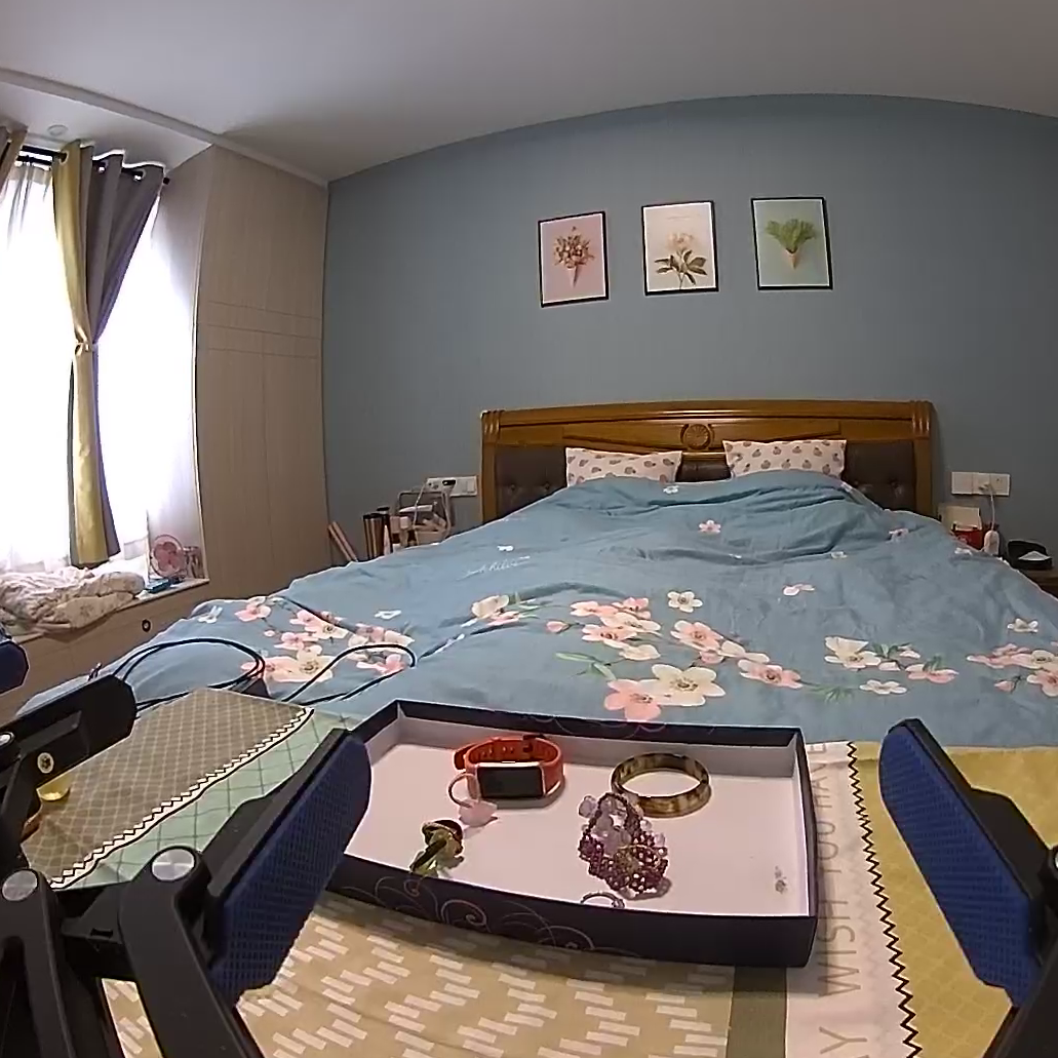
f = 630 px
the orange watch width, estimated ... 6.3 cm
